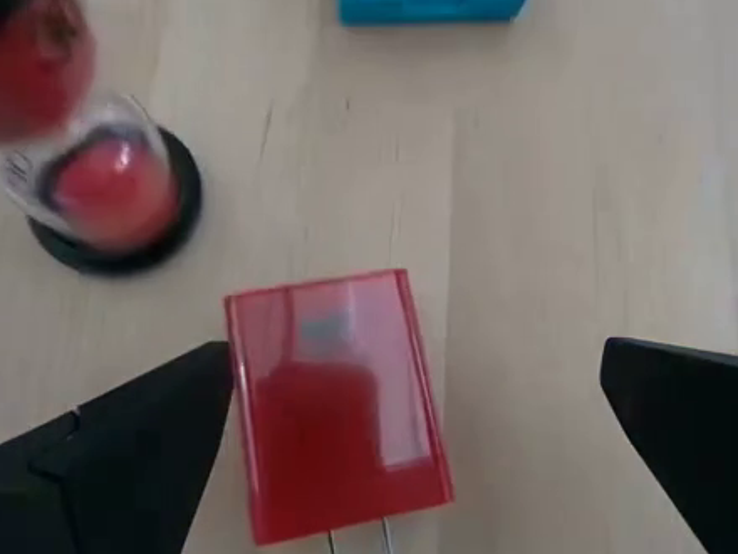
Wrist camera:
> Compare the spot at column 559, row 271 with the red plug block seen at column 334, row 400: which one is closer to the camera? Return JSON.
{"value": "red plug block seen at column 334, row 400"}
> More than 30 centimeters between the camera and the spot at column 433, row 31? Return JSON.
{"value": false}
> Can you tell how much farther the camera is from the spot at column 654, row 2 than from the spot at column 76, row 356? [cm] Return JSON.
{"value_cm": 5.1}
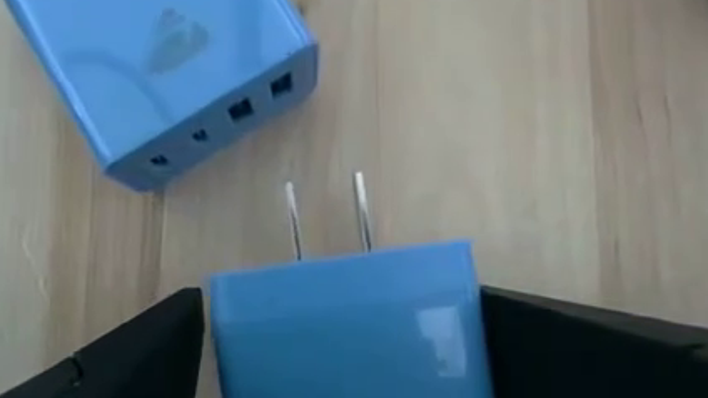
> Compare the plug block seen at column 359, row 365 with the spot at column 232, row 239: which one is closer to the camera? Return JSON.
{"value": "plug block seen at column 359, row 365"}
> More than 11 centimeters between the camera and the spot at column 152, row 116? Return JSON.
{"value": false}
